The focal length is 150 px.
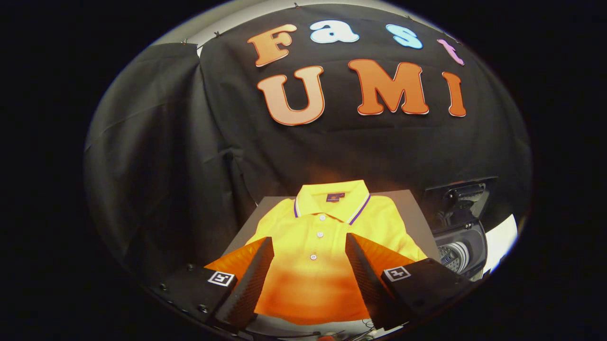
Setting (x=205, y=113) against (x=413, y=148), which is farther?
(x=413, y=148)

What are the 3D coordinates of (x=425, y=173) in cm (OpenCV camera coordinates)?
(65.6, 0.1, 66.6)

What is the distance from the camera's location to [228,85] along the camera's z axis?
560mm

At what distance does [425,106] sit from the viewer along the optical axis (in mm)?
493

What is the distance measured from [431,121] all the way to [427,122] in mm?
25

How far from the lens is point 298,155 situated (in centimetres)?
76.4

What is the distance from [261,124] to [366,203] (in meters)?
0.651

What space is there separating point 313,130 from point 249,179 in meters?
0.464

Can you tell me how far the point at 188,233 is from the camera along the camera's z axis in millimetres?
470

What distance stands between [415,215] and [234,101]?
34.39 inches

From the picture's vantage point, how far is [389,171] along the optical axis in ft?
2.321

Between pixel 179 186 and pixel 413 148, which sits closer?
pixel 179 186

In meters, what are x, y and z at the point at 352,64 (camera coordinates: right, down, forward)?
(0.194, -0.542, 0.469)

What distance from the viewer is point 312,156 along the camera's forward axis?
0.752 meters

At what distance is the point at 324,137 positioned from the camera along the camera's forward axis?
689 millimetres

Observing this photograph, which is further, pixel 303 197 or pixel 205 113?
pixel 205 113

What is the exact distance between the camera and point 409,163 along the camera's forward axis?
0.664 metres

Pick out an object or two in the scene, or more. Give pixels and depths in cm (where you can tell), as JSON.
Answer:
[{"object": "small washing machine", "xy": [463, 246]}, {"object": "grey board", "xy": [410, 209], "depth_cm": 28.5}, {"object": "yellow polo shirt", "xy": [316, 231]}]
